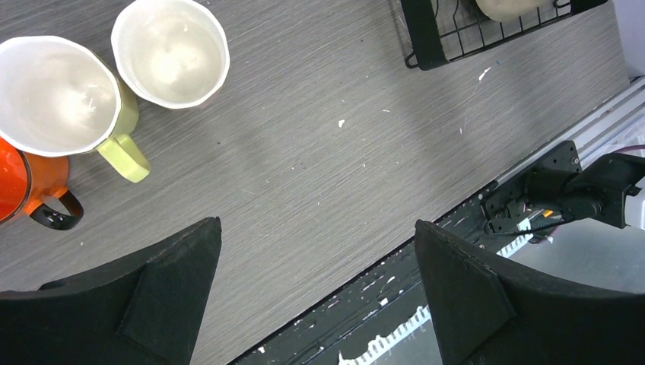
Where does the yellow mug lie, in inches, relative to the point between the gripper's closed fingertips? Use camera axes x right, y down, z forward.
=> [-7.2, -2.9, 3.5]
